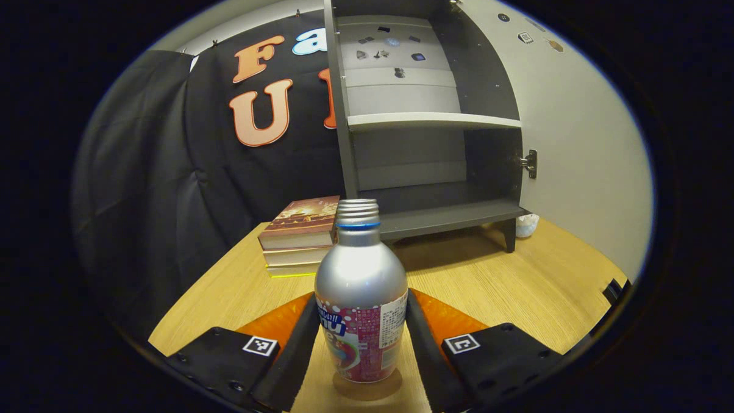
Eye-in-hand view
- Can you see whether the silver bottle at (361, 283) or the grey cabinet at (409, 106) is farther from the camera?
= grey cabinet
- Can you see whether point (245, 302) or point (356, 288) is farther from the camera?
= point (245, 302)
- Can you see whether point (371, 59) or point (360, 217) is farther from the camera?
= point (371, 59)
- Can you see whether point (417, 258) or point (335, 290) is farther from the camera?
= point (417, 258)
